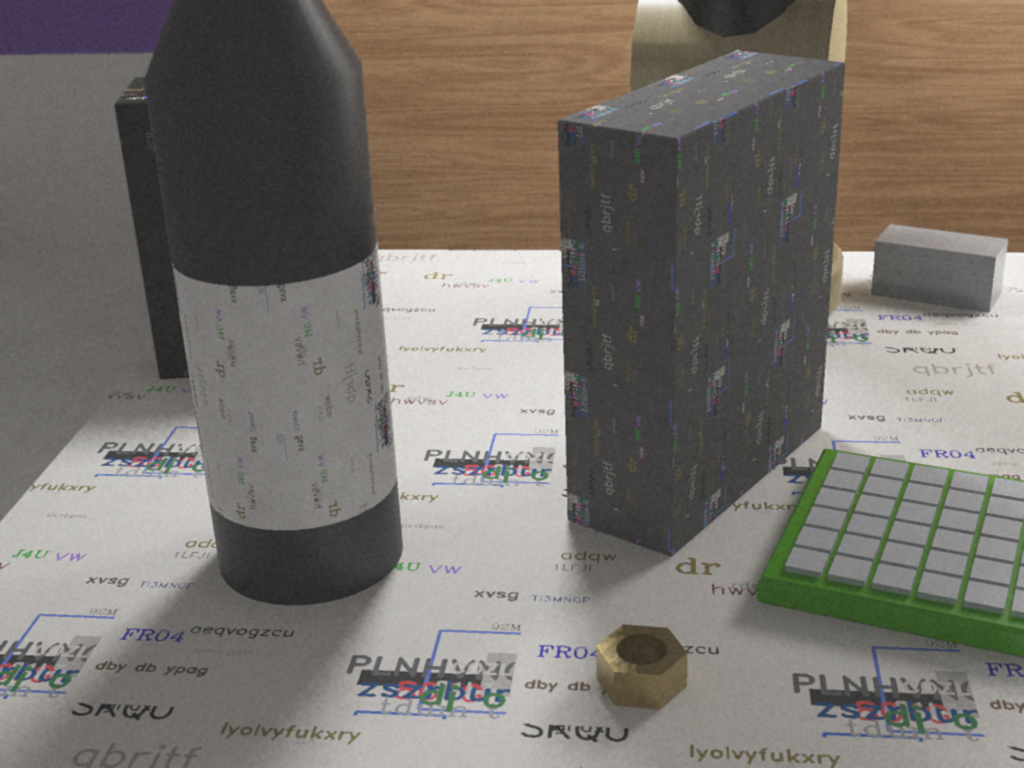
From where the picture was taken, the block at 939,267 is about 0.894 m away.
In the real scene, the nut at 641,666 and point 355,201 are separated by 0.221 m, point to point.
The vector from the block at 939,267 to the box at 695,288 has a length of 0.357 m.
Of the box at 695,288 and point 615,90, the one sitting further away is point 615,90.
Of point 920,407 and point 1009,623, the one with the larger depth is point 920,407.
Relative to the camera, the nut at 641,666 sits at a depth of 0.543 m.
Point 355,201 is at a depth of 0.563 m.
